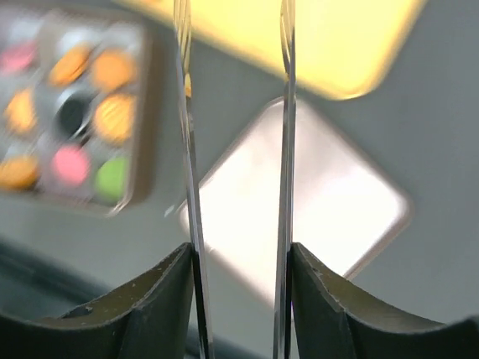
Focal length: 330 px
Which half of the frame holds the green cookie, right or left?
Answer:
left
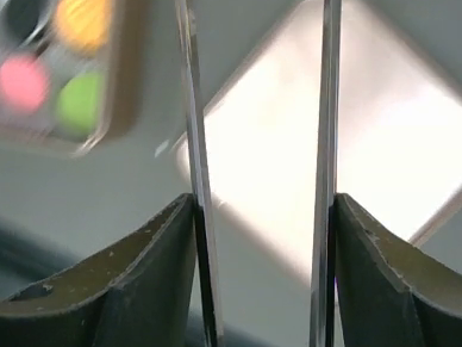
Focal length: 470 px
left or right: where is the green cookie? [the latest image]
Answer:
left
